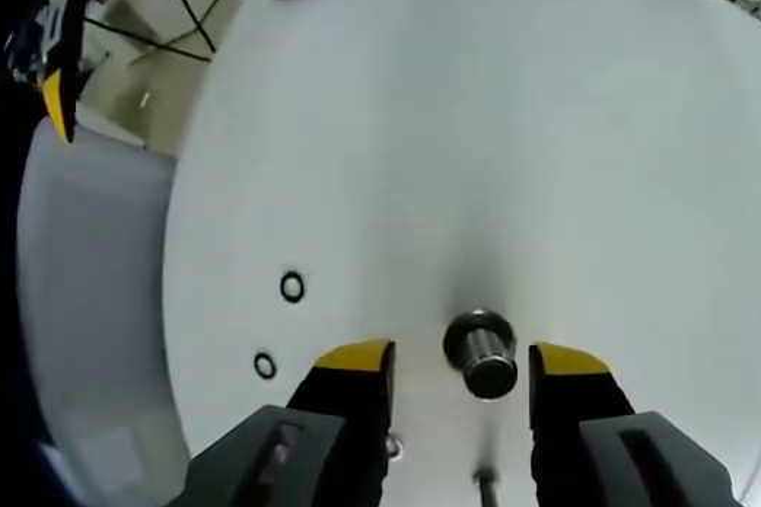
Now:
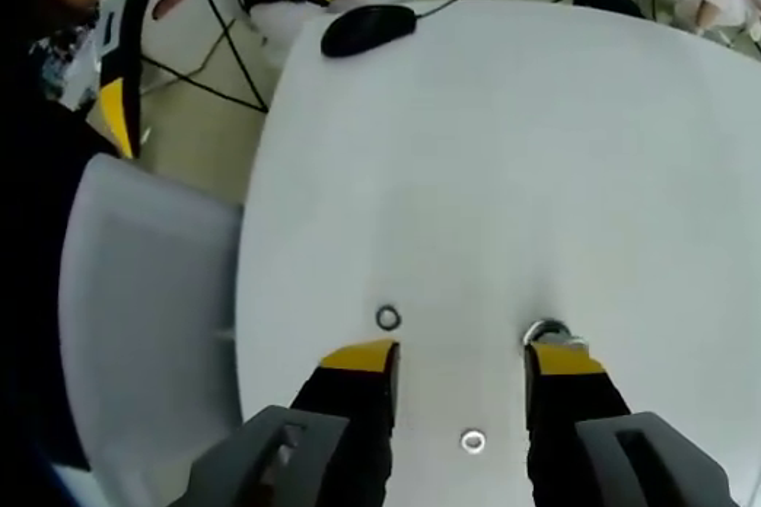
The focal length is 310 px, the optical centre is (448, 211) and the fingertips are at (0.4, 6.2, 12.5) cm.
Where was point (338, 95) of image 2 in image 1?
[287, 35]
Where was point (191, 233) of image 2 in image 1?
[128, 192]
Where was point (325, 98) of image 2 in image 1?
[273, 39]
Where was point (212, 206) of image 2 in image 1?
[148, 162]
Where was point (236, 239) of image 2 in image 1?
[168, 195]
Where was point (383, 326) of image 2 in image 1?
[287, 295]
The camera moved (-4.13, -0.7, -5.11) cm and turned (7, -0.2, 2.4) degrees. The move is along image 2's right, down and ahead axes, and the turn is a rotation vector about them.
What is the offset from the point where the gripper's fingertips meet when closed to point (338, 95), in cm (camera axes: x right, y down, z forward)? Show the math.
Match in image 1: (287, 35)
Lens distortion: too large to triangulate
Estimated depth ≈ 27.5 cm
Right of the camera ≈ -10.7 cm
Down from the camera ≈ -11.4 cm
From the fingertips = (right, down, depth) − fingertips = (-10.7, -11.4, 27.5) − (0.4, 6.2, 12.5) = (-11.1, -17.6, 15.0) cm
Would closing now pinch that exact spot? no
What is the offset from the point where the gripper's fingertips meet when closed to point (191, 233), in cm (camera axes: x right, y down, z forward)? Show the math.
Match in image 1: (128, 192)
Lens distortion: too large to triangulate
Estimated depth ≈ 20.3 cm
Right of the camera ≈ -22.6 cm
Down from the camera ≈ 2.0 cm
From the fingertips = (right, down, depth) − fingertips = (-22.6, 2.0, 20.3) − (0.4, 6.2, 12.5) = (-23.0, -4.2, 7.8) cm
Would closing now pinch that exact spot? no
